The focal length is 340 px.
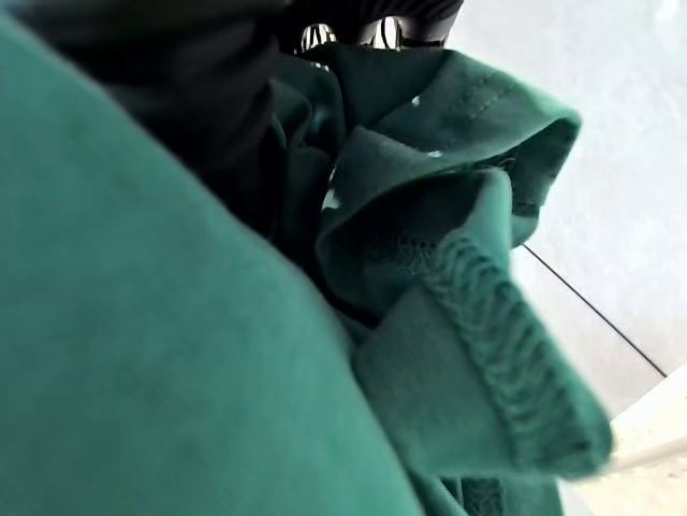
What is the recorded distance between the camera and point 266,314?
0.047 m

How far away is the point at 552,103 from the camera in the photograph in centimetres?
8.0

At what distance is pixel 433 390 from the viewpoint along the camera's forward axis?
0.165 feet

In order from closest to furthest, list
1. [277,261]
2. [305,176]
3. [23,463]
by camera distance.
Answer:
[23,463] → [277,261] → [305,176]

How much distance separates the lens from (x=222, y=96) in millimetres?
64

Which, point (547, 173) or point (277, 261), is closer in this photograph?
point (277, 261)

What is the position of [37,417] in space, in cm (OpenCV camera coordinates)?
(-2.7, 1.3, 3.1)

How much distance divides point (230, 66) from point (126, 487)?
0.217ft

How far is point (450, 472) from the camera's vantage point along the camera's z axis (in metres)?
0.052

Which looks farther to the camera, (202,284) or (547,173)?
(547,173)

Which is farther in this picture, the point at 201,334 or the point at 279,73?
the point at 279,73

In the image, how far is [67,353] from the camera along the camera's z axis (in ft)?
0.112

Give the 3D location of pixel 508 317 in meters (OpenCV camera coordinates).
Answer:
(0.025, 0.006, 0.046)

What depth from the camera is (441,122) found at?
83 millimetres

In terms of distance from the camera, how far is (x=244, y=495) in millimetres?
38

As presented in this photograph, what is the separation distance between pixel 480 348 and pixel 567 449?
1.6 centimetres

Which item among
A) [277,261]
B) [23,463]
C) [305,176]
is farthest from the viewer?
[305,176]

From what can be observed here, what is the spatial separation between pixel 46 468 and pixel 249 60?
6.8 centimetres

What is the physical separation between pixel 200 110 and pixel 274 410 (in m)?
0.055

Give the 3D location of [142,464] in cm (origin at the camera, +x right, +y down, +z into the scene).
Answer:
(-1.9, 1.9, 3.4)

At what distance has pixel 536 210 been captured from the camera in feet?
0.312
